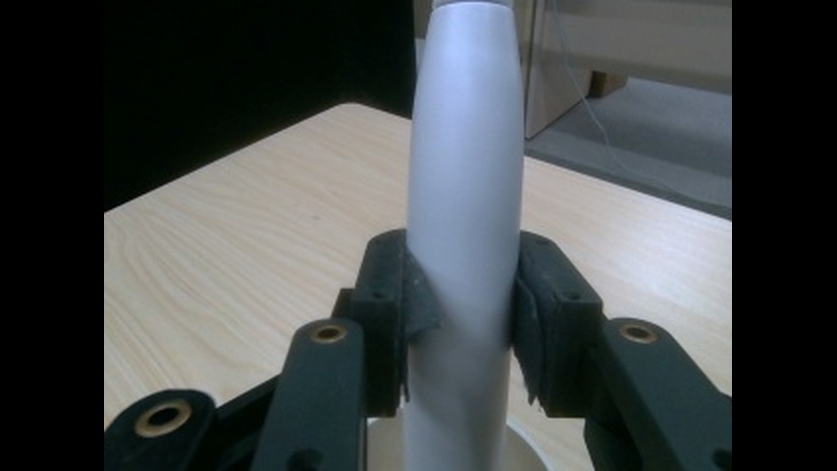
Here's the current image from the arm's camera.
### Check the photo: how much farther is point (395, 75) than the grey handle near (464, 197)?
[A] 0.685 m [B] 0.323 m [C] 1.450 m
A

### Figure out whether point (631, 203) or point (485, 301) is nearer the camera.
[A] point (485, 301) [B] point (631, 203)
A

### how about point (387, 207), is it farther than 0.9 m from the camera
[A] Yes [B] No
B

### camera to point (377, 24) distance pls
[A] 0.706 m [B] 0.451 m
A

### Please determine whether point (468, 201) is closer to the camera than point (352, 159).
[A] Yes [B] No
A

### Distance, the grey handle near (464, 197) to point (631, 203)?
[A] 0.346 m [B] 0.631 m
A

